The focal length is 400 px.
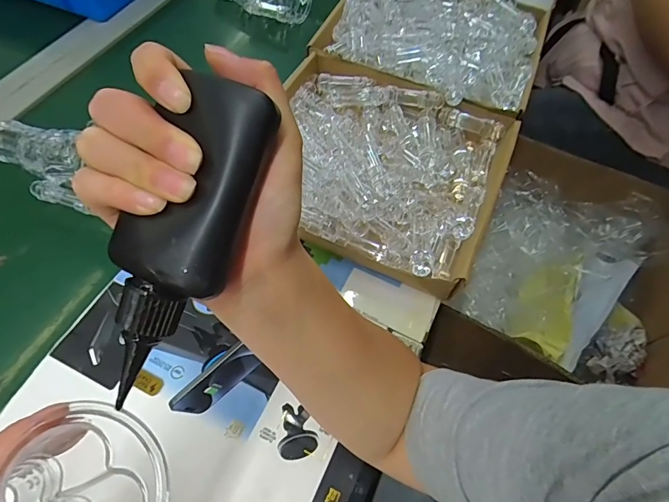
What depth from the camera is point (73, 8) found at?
69.6 centimetres

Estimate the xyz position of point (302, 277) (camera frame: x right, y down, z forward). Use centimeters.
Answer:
(-1.6, 1.3, 20.6)

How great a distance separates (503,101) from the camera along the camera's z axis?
1.786ft

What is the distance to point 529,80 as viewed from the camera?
57.7 cm

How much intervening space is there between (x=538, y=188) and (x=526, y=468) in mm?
634

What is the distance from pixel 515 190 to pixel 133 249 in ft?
2.506

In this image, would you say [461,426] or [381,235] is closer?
[461,426]

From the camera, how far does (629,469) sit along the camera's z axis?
0.609 ft

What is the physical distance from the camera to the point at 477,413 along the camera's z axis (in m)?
0.271

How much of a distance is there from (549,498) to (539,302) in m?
0.544

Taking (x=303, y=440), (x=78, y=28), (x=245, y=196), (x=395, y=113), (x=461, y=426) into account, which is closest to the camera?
(x=245, y=196)

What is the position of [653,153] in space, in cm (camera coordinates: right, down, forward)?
(58.4, -17.9, 74.0)

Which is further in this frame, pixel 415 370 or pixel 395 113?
pixel 395 113

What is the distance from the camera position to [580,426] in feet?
0.715

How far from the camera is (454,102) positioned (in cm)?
54.1

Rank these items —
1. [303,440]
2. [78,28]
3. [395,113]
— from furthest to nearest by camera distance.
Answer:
[78,28] → [395,113] → [303,440]

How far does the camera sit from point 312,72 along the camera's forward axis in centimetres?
59.3

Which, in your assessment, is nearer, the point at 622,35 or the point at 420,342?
the point at 420,342

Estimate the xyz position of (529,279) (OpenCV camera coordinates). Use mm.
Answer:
(351, 51, 727)

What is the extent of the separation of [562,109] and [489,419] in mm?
708

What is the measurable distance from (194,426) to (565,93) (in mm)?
863

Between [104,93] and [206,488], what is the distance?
1.088 feet

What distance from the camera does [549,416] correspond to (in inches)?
9.36
